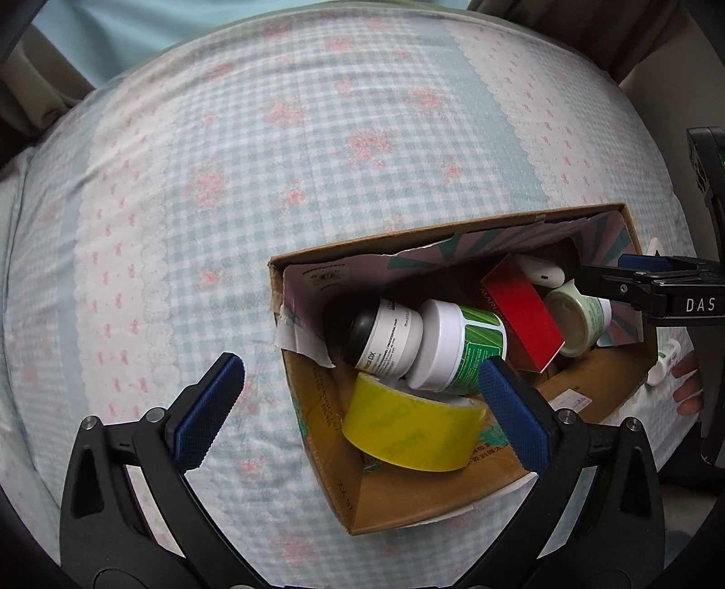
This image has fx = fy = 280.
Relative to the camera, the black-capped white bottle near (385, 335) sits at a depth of 181 mm.
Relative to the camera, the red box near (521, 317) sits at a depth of 213 mm.
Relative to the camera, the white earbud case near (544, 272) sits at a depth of 221 mm.
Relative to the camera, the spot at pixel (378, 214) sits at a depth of 263 mm.
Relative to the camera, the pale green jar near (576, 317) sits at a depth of 201 mm.
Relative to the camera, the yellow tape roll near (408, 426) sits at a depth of 149 mm.
